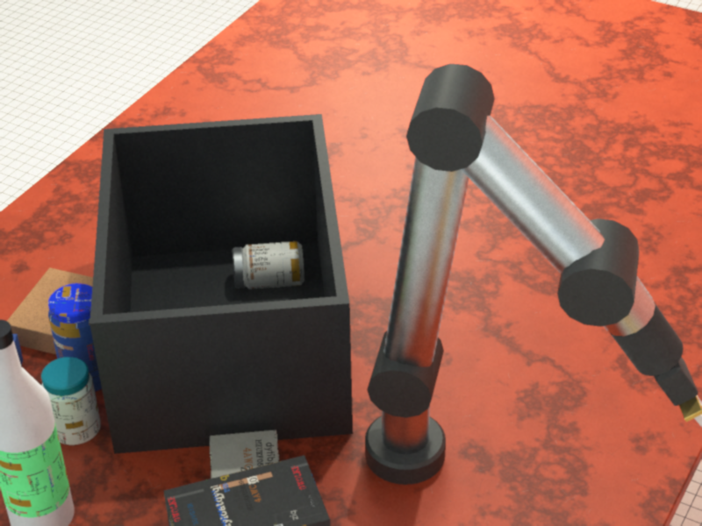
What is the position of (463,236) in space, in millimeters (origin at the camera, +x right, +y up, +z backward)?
(167, 40, -2049)

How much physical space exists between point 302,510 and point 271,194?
1.833 feet

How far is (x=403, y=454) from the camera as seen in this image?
1.670 m

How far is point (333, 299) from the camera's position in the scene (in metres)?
1.611

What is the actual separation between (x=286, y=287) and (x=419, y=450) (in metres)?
0.388

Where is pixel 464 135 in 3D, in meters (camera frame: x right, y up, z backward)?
(0.110, 0.124, -1.342)

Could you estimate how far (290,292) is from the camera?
195.3cm

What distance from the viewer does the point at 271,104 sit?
2332 mm

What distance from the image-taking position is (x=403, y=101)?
7.654 feet

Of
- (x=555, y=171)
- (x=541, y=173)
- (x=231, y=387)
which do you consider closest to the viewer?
(x=541, y=173)

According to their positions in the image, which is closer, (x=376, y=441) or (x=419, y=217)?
(x=419, y=217)

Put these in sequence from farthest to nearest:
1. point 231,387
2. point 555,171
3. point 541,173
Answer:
point 555,171, point 231,387, point 541,173

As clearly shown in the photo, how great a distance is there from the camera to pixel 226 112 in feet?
7.598

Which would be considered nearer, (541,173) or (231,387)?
(541,173)

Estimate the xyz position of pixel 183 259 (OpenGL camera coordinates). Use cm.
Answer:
(-24.4, 0.6, -201.5)

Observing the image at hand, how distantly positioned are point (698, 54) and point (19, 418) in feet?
4.748

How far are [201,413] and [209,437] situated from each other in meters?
0.043

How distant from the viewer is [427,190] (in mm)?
1412

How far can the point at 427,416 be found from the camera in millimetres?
1653

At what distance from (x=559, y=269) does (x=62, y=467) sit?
0.623 meters

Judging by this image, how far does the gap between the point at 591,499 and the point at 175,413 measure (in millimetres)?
515

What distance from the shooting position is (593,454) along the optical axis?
1711 mm
